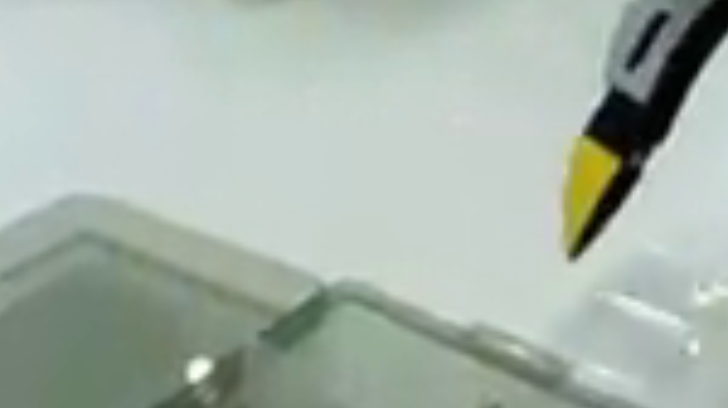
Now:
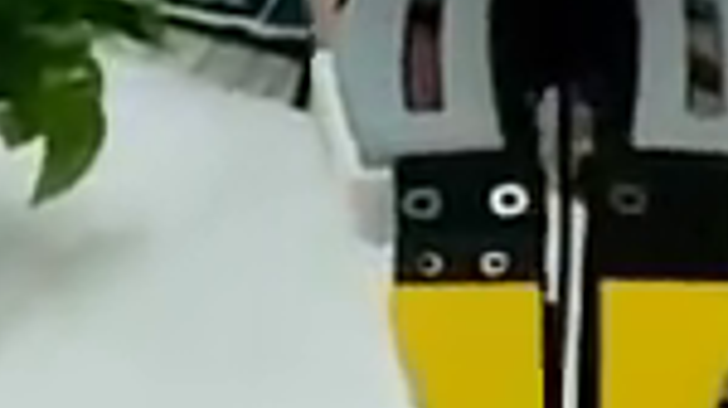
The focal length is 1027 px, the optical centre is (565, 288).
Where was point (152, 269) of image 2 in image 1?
out of view
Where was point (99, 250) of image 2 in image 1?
out of view
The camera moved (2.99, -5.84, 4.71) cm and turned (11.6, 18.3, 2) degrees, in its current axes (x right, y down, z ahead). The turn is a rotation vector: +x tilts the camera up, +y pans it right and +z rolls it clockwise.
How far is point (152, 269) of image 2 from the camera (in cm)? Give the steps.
In image 1: out of view, so can't triangulate
Estimated depth ≈ 79.6 cm
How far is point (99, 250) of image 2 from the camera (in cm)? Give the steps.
In image 1: out of view, so can't triangulate
Estimated depth ≈ 79.5 cm
